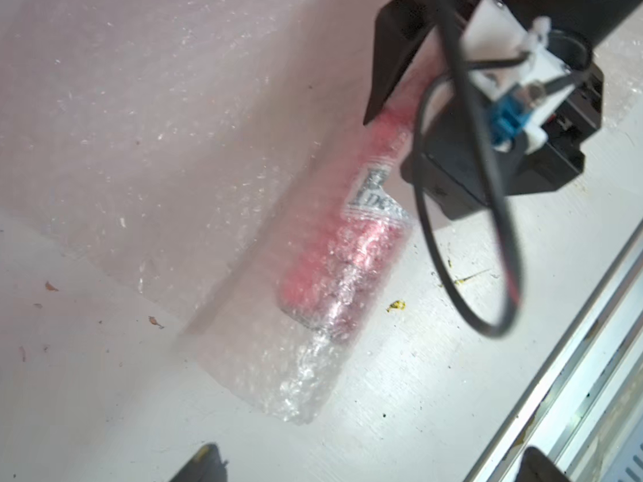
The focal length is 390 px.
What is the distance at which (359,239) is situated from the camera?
0.688 ft

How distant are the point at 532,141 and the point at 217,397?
0.230 metres

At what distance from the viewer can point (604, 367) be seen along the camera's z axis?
0.279 m

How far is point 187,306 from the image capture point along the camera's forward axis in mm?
259

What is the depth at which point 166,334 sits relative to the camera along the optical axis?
257 mm

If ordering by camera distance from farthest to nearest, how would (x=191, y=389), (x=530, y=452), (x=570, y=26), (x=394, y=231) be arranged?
(x=191, y=389)
(x=394, y=231)
(x=570, y=26)
(x=530, y=452)

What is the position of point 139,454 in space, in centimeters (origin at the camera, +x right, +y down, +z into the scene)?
(-11.2, 12.5, 25.2)

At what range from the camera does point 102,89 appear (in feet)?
0.861

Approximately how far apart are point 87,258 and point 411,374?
22.4 cm

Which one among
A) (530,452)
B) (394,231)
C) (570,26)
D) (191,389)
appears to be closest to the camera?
(530,452)

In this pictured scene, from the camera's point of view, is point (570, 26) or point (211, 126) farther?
point (211, 126)

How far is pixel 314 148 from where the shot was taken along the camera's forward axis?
27.1cm

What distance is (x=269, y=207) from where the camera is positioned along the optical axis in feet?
0.874

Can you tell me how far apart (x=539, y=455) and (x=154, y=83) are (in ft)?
0.914

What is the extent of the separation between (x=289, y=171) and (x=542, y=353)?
22.8 centimetres

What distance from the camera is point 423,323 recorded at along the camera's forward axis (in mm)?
271

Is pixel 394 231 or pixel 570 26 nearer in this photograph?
pixel 570 26

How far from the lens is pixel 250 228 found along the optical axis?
0.264m

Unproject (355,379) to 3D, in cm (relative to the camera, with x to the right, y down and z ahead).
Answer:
(2.5, 9.0, 26.5)

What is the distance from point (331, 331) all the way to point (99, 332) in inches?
5.90

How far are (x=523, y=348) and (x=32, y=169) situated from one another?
34.9 centimetres

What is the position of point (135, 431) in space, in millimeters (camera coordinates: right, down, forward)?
(-115, 112, 253)

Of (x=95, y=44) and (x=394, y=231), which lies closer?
(x=394, y=231)
